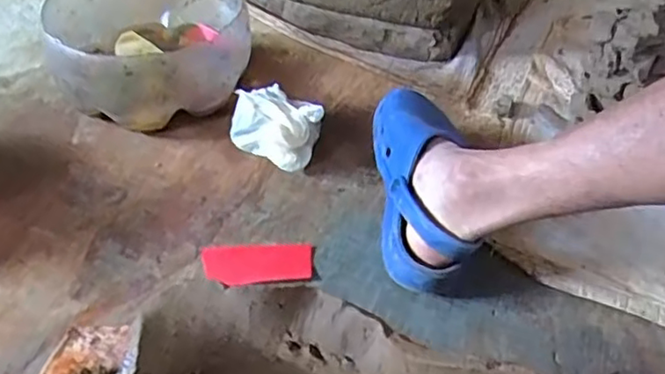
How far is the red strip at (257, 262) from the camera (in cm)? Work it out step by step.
Opposite edges: (202, 267), (313, 263)
Actual size ≈ 11.7 cm
Size in pixels = √((313 − 202)² + (267 − 263)²) = 111 px
Focal length ≈ 620 px
Depth = focal length × actual size ÷ size in pixels = 620 × 11.7 ÷ 111 = 65.4 cm
